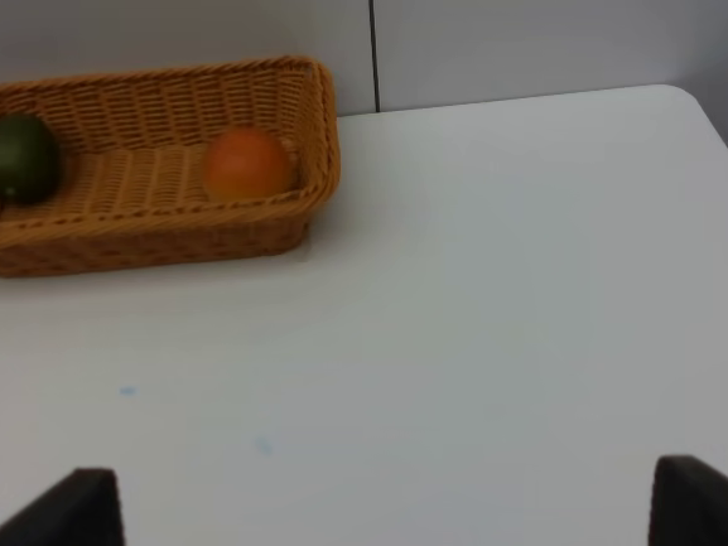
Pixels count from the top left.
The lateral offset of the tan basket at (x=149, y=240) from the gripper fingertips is 0.146 meters to the left.
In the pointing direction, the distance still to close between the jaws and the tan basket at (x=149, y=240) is 0.394 meters.
